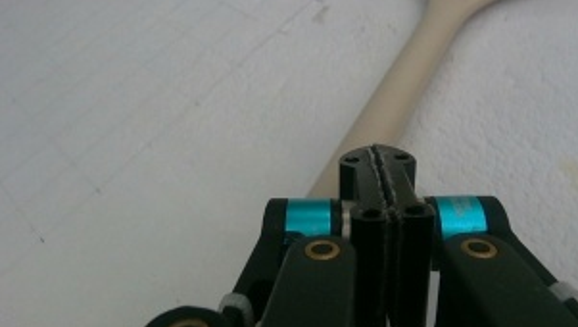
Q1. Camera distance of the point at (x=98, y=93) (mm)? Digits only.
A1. 188

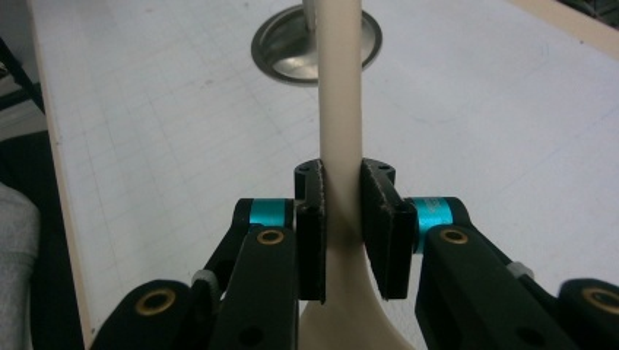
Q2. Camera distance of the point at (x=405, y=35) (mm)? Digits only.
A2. 350

